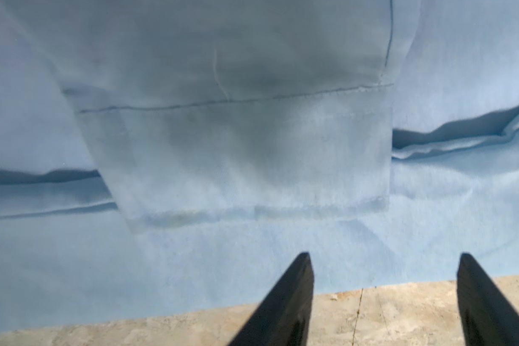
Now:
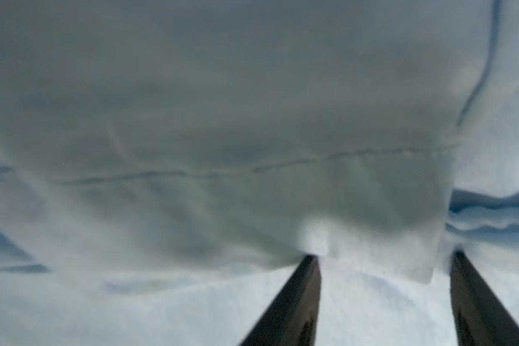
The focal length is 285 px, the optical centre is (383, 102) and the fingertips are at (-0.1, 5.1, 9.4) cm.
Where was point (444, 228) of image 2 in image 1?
[391, 159]
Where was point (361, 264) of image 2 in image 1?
[336, 201]
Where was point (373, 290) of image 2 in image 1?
[346, 225]
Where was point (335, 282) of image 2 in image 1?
[317, 222]
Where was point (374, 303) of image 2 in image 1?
[347, 236]
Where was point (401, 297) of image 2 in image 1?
[367, 231]
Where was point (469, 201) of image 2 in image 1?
[406, 141]
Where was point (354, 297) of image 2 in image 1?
[332, 234]
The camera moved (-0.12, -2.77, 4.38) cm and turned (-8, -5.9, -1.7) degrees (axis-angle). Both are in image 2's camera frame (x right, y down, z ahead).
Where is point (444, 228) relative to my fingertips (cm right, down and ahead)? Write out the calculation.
Match in image 1: (391, 159)
Lens distortion: small
With the camera's turn undone = (391, 159) rotated by (8, 5.9, 1.7) degrees = (419, 119)
Parallax in y = 119 - 228 = -109 px
Pixels from centre = 119 - 102 = 17 px
Depth = (focal length × move down - pixels from centre × move ahead) / parallax = (285 × (-2.77) - 17 × 4.38) / (-109) = (-789.45 - 74.46) / (-109) = -863.91 / (-109) = 7.9 cm
Right of the camera ≈ 1.7 cm
Down from the camera ≈ 3.3 cm
Offset = (right, down, depth) - fingertips = (1.7, 3.3, 7.9) - (-0.1, 5.1, 9.4) = (1.8, -1.8, -1.5) cm
Between the fingers? no
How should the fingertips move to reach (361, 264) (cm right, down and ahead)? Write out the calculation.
Match in image 1: (336, 201)
Lens distortion: small
With the camera's turn undone = (336, 201) rotated by (8, 5.9, 1.7) degrees = (365, 156)
Parallax in y = 156 - 264 = -108 px
Pixels from centre = 156 - 102 = 54 px
Depth = (focal length × move down - pixels from centre × move ahead) / parallax = (285 × (-2.77) - 54 × 4.38) / (-108) = (-789.45 - 236.52) / (-108) = -1025.97 / (-108) = 9.5 cm
Right of the camera ≈ -0.7 cm
Down from the camera ≈ 5.0 cm
Offset = (right, down, depth) - fingertips = (-0.7, 5.0, 9.5) - (-0.1, 5.1, 9.4) = (-0.6, -0.1, 0.1) cm
Between the fingers? yes
